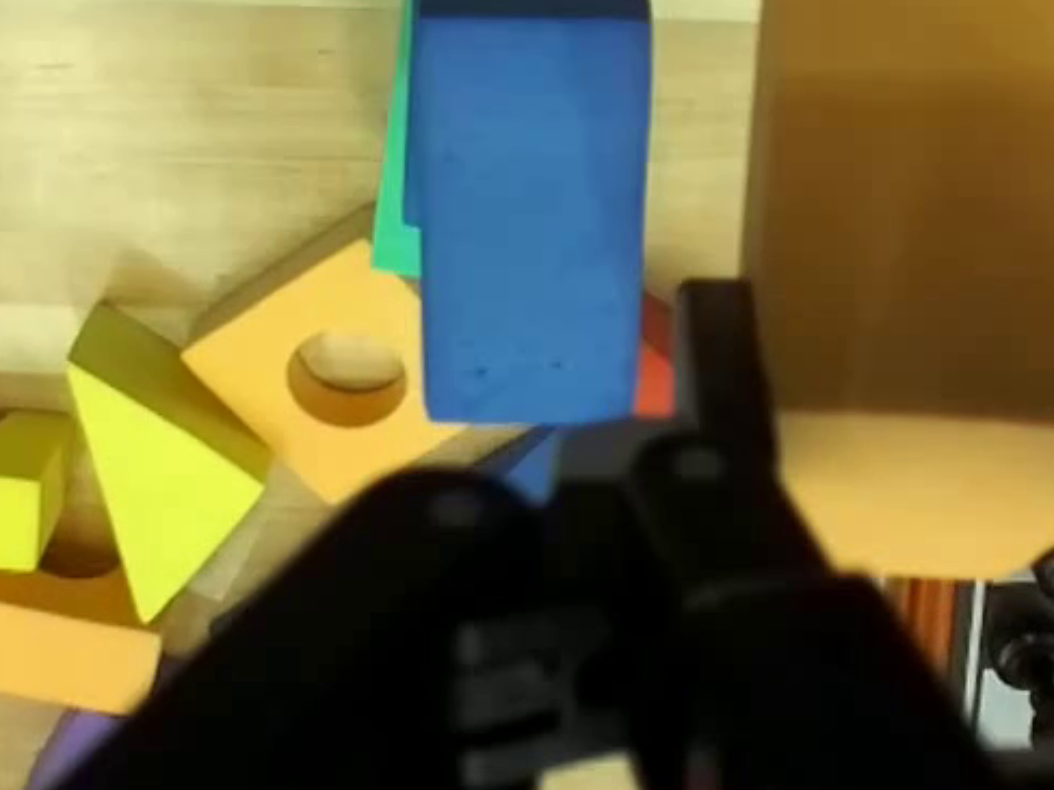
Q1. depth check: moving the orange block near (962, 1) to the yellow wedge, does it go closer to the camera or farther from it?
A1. farther

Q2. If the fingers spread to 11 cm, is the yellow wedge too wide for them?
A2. Nope.

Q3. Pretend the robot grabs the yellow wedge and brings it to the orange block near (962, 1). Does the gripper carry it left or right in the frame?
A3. right

